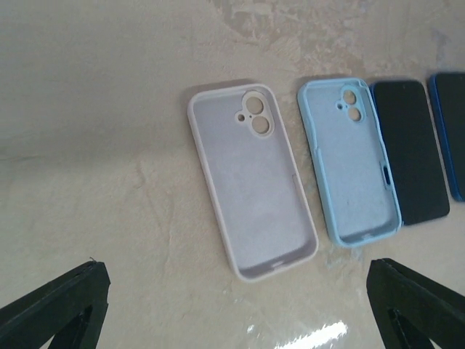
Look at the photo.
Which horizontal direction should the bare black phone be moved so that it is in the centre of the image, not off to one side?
left
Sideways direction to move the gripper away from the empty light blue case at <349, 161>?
left
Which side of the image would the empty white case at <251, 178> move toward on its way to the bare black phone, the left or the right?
right
